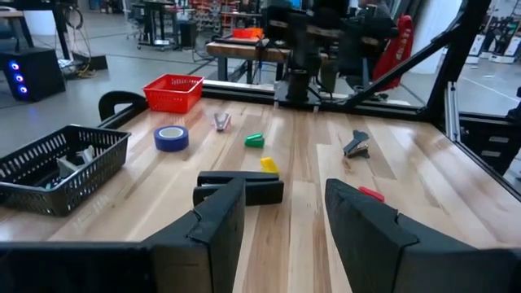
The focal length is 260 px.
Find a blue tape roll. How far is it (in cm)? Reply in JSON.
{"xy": [171, 135], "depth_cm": 48.3}
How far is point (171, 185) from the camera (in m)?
0.394
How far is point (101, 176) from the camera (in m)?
0.370
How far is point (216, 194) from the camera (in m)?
0.088
